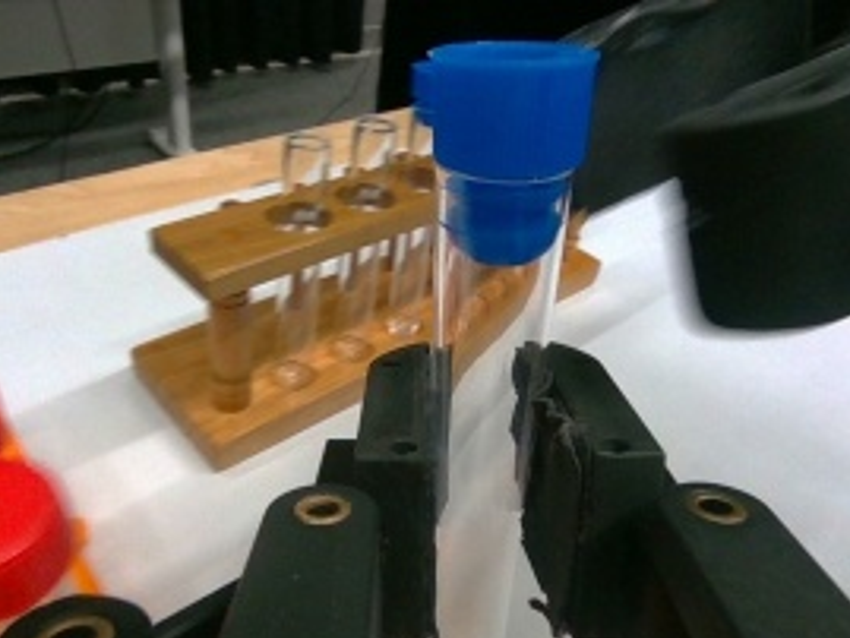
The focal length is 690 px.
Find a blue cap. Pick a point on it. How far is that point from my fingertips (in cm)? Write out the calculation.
Where the fingertips would meet: pixel (472, 425), depth ≈ 11.4 cm
Blue cap: pixel (503, 93), depth ≈ 5.5 cm
Forward = object depth - fingertip depth = 5.5 - 11.4 = -5.9 cm
Right of the fingertips ≈ -0.2 cm
Down from the fingertips ≈ -3.1 cm
Straight-line distance = √(forward² + right² + down²) = √((-5.9)² + (-0.2)² + (-3.1)²) = 6.7 cm
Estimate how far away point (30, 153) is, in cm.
174.6
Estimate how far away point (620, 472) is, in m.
0.068
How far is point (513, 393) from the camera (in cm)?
7.3
